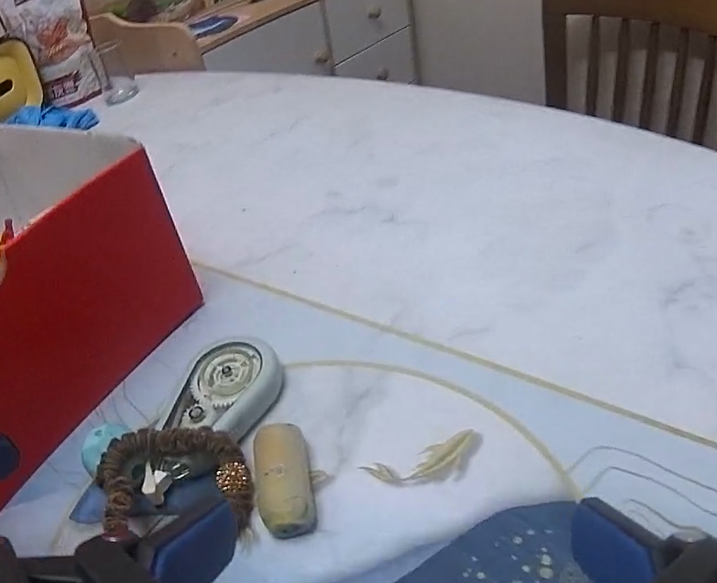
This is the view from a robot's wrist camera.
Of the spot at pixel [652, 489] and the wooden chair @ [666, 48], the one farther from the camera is the wooden chair @ [666, 48].
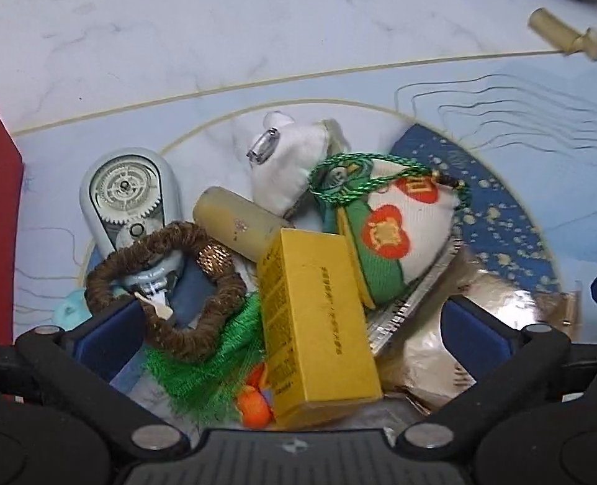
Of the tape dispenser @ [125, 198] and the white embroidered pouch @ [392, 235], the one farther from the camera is the tape dispenser.
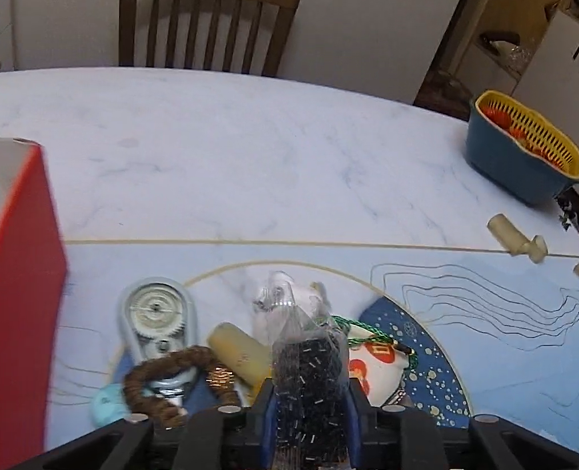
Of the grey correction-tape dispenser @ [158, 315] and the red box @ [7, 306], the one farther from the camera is the grey correction-tape dispenser.
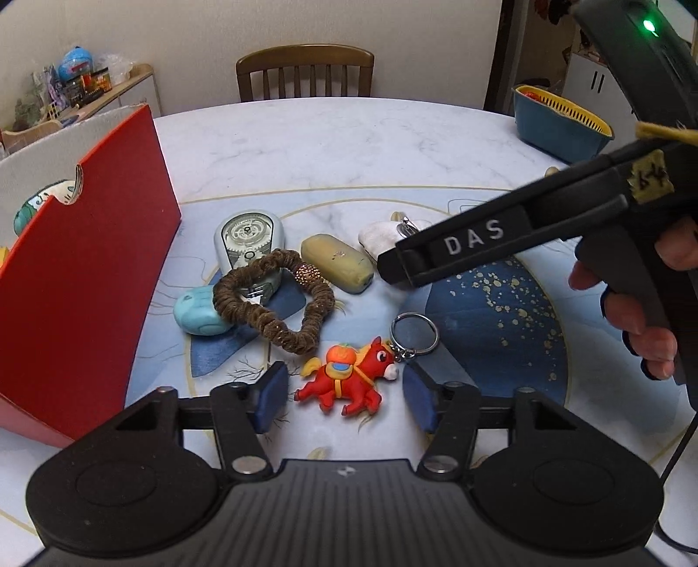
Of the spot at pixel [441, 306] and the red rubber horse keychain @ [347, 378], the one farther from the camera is the spot at pixel [441, 306].
